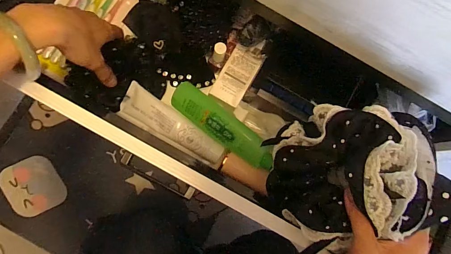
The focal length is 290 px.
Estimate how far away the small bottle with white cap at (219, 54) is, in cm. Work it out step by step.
Edge pixels: (223, 42), (215, 66)
True size ≈ 3.7 cm
Size in the image = √((223 - 215)² + (66 - 42)²) = 25 px
Distance from the camera = focal length × true size / size in the image = 290 × 3.7 / 25 = 42.9 cm
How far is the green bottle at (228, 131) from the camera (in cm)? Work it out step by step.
Edge pixels: (174, 90), (272, 163)
True size ≈ 18.2 cm
Size in the image = √((272 - 174)² + (163 - 90)²) = 122 px
Distance from the camera = focal length × true size / size in the image = 290 × 18.2 / 122 = 43.3 cm
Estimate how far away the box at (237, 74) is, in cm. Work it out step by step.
Edge pixels: (263, 41), (225, 103)
True size ≈ 11.3 cm
Size in the image = √((263 - 225)² + (103 - 41)²) = 73 px
Distance from the camera = focal length × true size / size in the image = 290 × 11.3 / 73 = 44.9 cm
